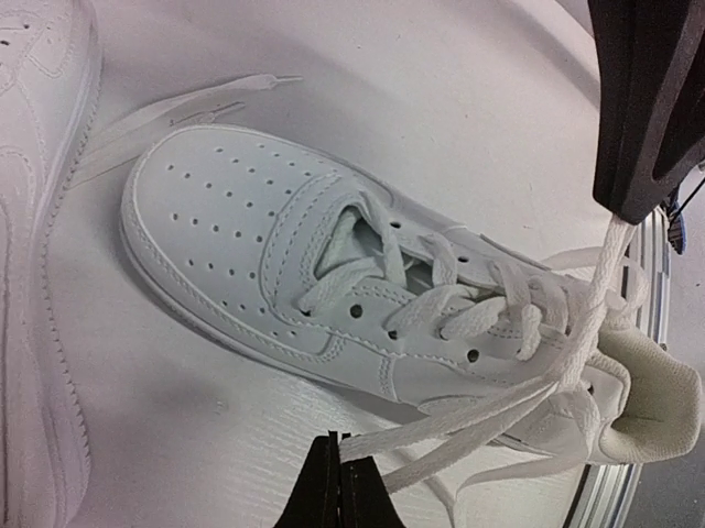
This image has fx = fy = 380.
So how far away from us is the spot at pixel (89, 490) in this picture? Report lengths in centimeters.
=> ~12.4 cm
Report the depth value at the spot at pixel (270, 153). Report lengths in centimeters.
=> ~13.0 cm
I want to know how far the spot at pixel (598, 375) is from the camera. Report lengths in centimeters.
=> ~9.3 cm
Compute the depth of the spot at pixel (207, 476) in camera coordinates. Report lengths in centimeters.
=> ~14.6 cm
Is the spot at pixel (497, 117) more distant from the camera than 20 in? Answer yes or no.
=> no
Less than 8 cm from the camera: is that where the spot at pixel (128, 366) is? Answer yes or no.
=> no
